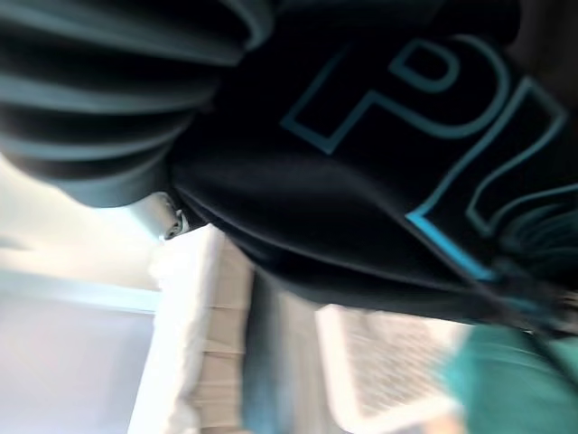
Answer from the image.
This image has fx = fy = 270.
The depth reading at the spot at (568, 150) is 0.077 m.
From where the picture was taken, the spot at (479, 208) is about 0.079 m away.
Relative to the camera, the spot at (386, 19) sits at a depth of 0.068 m.
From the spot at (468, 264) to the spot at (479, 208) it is 0.018 m.
